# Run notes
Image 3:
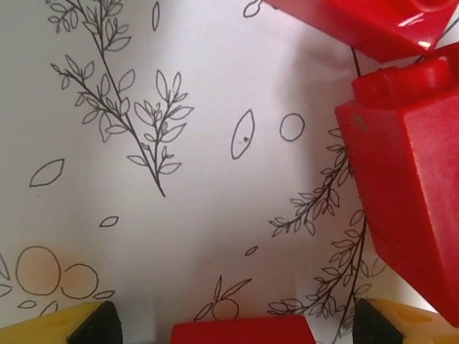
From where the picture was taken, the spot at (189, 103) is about 3 inches away.
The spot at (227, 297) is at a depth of 4 inches.
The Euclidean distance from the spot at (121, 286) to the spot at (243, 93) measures 2 inches.
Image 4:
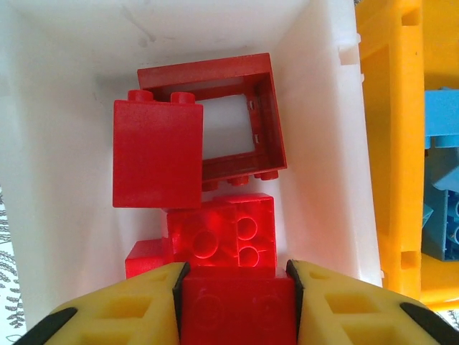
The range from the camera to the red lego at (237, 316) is 3 inches.
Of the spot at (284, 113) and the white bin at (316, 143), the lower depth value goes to the white bin at (316, 143).
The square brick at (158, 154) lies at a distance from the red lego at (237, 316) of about 2 inches.
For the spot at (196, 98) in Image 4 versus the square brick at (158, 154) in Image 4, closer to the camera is the square brick at (158, 154) in Image 4.
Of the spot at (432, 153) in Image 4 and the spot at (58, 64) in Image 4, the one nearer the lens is the spot at (58, 64) in Image 4.
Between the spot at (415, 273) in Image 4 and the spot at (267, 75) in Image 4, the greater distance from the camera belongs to the spot at (267, 75) in Image 4.
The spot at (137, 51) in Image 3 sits 3 inches from the camera.
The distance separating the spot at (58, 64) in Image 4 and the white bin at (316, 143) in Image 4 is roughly 4 inches.
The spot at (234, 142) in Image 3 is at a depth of 3 inches.
